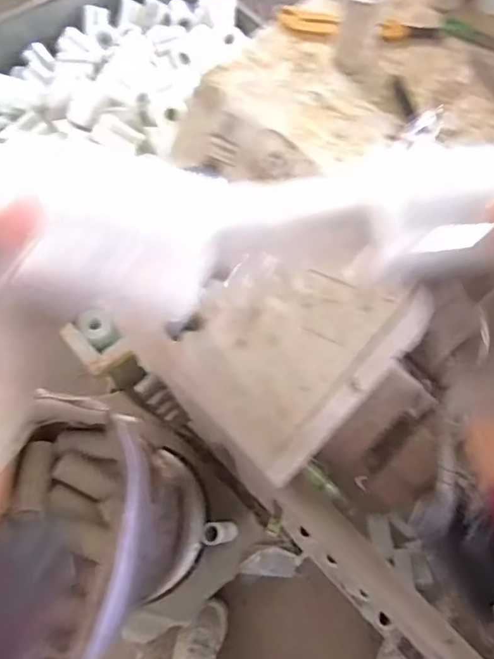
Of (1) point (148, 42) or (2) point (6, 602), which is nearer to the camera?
(2) point (6, 602)

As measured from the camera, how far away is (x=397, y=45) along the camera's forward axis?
0.49 meters

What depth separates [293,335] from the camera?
0.51 metres

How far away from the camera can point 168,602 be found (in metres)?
1.21

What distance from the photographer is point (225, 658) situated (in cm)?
121.6

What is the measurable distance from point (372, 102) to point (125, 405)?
3.214 feet

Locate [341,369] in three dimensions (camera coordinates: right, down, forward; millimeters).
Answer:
(95, 39, 493)

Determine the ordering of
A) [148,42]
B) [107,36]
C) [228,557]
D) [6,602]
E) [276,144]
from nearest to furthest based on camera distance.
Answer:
[6,602] → [276,144] → [228,557] → [148,42] → [107,36]

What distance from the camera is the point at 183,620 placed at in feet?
3.98

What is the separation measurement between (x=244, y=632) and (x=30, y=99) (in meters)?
1.47

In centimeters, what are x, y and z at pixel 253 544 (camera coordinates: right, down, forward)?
(1.8, 49.4, 119.9)

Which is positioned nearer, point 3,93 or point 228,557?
point 228,557

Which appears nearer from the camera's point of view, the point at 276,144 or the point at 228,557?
the point at 276,144

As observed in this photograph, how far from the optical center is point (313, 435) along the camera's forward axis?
0.54m

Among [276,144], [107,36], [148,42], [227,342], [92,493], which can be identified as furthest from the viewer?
[107,36]

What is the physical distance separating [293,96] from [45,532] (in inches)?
16.26

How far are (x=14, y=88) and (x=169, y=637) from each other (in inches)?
58.10

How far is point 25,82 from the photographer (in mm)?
1469

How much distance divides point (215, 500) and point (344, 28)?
972mm

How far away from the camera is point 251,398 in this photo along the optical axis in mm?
562

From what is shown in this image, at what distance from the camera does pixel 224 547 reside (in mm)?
1190

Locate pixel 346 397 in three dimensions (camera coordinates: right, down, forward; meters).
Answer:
(0.101, 0.067, 0.502)

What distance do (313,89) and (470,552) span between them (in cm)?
41.5
